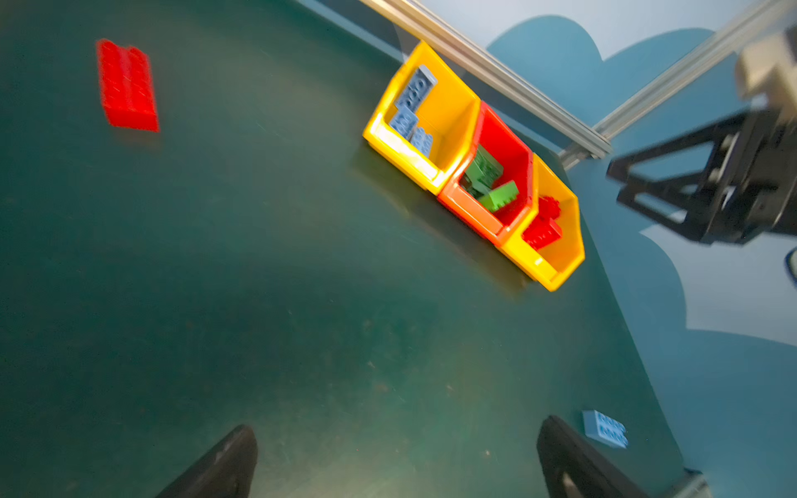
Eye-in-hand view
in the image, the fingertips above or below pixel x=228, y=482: Above.
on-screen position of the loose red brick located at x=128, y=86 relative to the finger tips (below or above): Above.
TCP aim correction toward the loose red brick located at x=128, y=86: 21.1 centimeters left; 11.3 centimeters up.
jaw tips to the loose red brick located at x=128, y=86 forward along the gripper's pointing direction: 20.8 centimeters.
